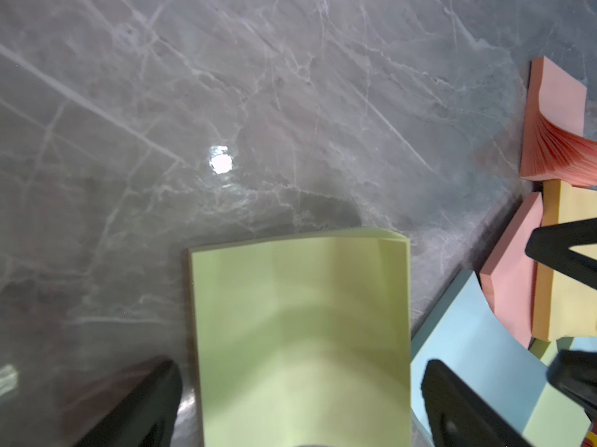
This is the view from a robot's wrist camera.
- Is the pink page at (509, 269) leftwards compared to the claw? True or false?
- false
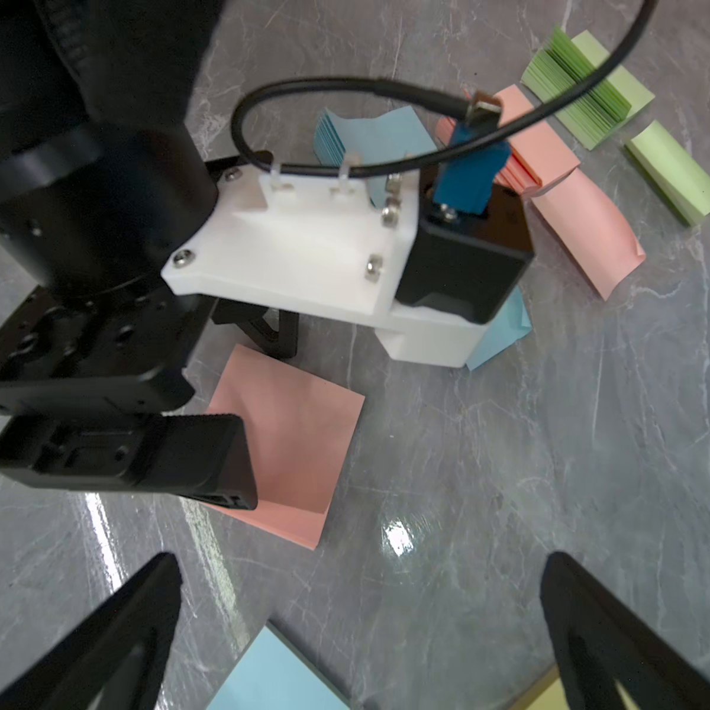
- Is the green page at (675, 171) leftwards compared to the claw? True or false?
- false
